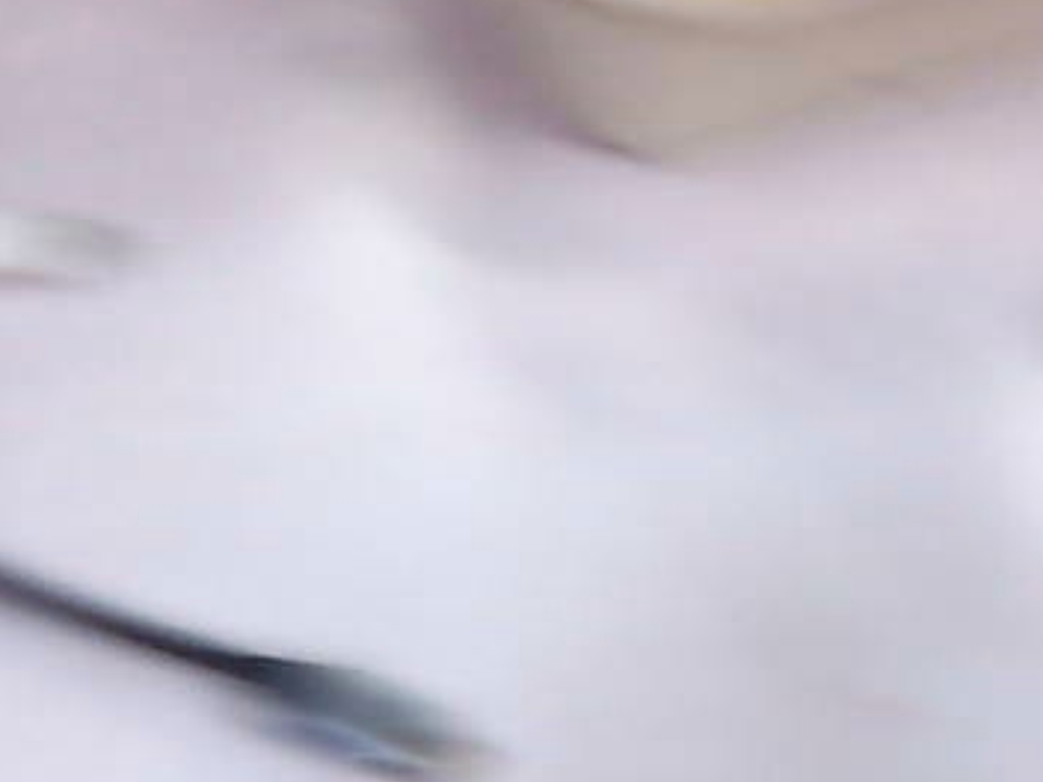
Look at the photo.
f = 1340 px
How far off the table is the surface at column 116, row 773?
Its height is 0 millimeters.
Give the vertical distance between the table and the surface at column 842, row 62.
It's 25 millimeters up.
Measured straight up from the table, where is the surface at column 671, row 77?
It's 28 millimeters up.
